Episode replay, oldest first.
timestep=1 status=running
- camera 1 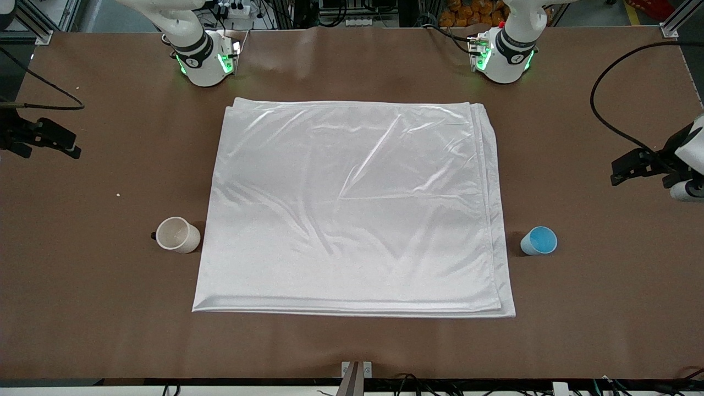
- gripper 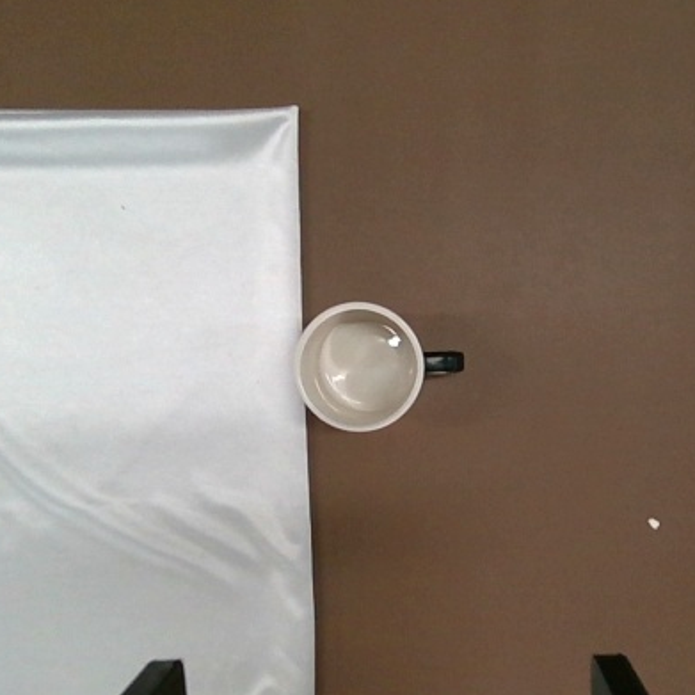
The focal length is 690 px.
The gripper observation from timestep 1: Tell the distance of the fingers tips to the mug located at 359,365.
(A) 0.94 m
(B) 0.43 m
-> B
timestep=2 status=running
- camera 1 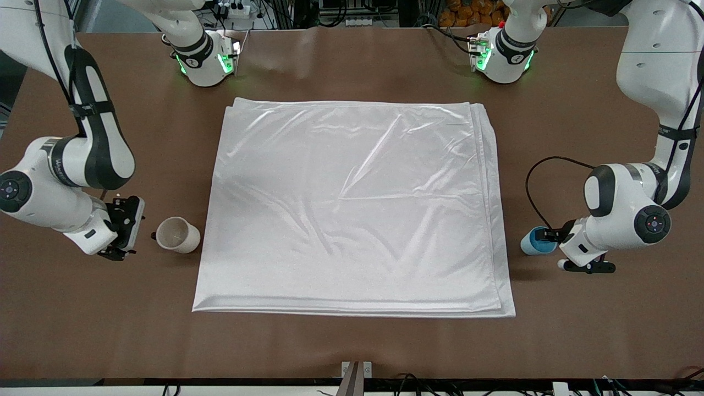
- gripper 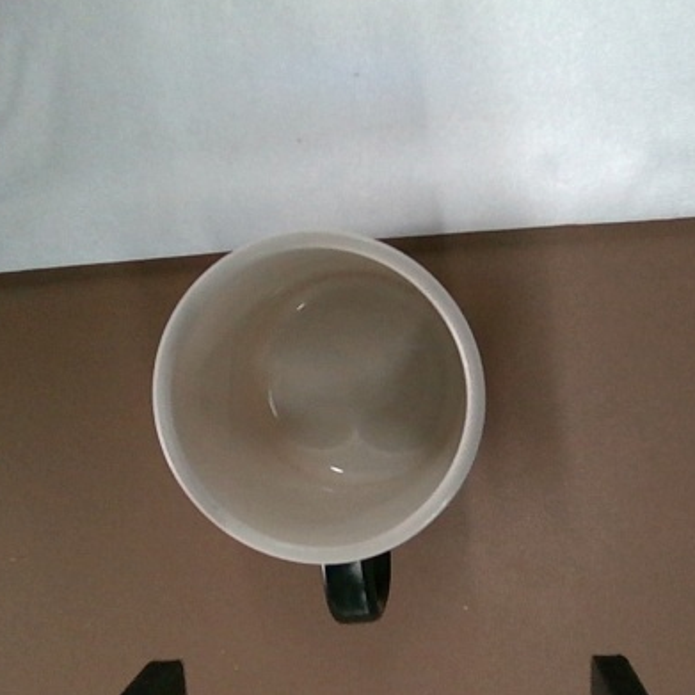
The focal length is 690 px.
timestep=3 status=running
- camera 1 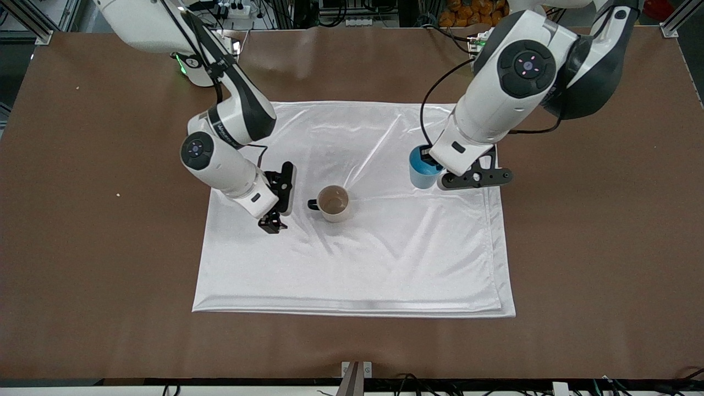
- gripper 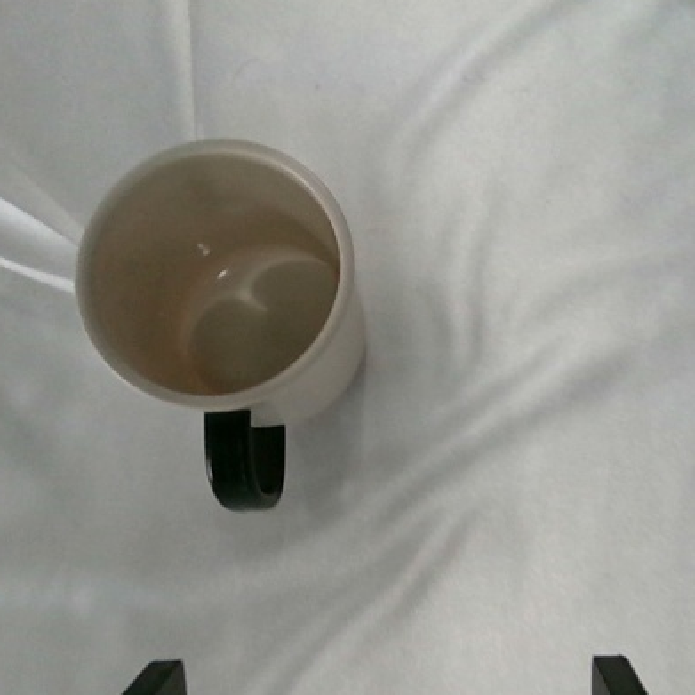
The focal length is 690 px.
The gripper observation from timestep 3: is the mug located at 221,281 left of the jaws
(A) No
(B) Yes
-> B
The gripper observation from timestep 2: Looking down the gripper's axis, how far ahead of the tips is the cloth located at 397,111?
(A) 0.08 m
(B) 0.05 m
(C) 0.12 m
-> C
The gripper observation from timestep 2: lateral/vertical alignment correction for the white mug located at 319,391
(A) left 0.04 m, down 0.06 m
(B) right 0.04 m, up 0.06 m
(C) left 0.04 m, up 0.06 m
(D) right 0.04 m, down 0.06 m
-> C
